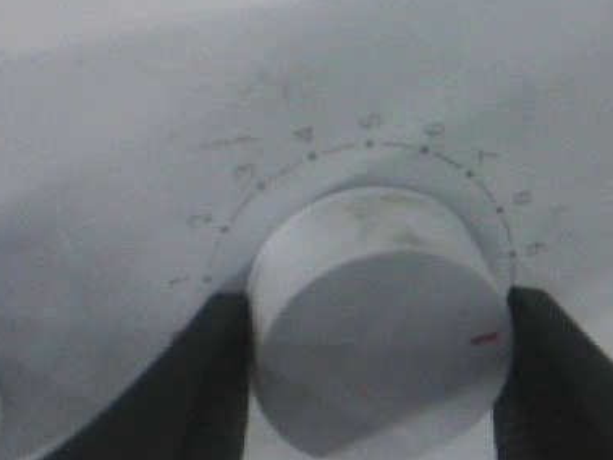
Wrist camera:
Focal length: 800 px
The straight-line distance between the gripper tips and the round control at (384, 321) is 0.6 in.
